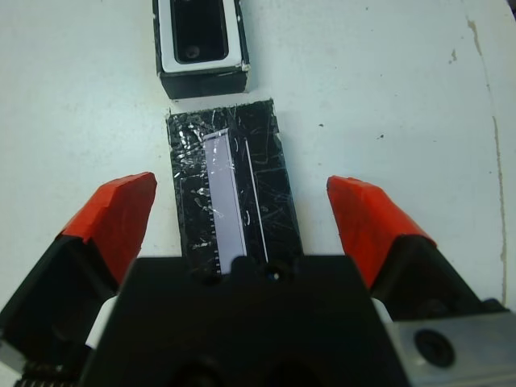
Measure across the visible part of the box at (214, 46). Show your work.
True size ≈ 4.9 cm
Endpoints: (156, 50), (246, 45)
Size in the image = sqrt((246 - 156)^2 + (50 - 45)^2) = 90 px
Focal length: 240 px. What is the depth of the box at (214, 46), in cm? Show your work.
Depth = focal length * true size / size in the image = 240 * 4.9 / 90 = 13.1 cm
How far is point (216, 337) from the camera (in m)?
0.044
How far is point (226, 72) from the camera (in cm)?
13.1
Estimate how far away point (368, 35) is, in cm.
15.4
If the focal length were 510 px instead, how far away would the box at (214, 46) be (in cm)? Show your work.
Depth = focal length * true size / size in the image = 510 * 4.9 / 90 = 27.8 cm
